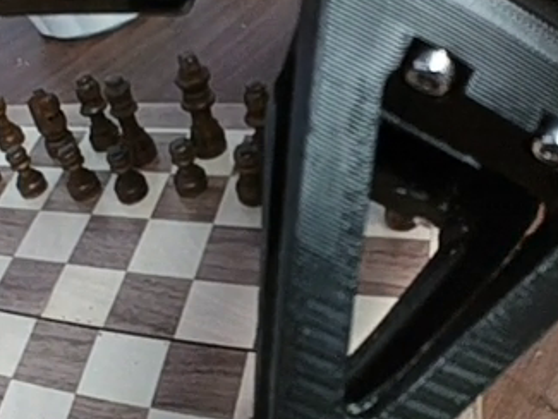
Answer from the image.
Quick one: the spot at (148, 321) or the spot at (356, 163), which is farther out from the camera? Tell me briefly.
The spot at (148, 321) is farther.
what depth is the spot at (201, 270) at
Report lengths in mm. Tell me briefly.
Roughly 232 mm from the viewpoint.
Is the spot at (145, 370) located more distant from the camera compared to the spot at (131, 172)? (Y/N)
N
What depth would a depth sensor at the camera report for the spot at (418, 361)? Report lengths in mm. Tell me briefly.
Close to 81 mm.
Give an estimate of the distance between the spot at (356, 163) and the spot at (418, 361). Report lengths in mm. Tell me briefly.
About 32 mm apart.
